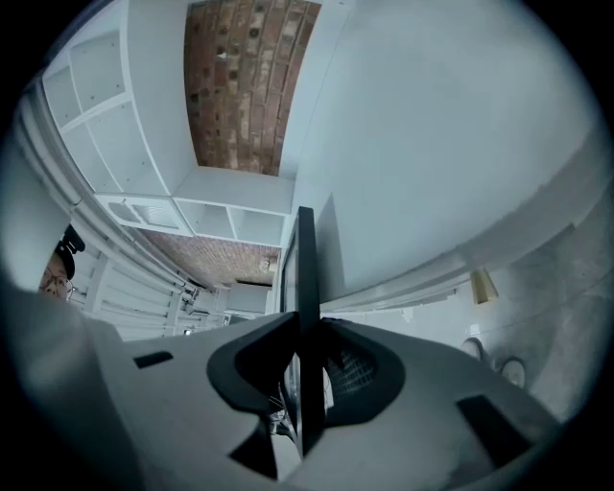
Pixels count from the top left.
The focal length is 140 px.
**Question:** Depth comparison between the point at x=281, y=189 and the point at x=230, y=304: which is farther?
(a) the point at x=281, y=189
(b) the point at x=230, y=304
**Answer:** b

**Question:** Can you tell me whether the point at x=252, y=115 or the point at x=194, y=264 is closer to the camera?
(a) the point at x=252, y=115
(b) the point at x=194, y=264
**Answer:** a

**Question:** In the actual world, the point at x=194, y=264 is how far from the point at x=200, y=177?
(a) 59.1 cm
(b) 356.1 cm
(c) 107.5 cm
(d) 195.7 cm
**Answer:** d

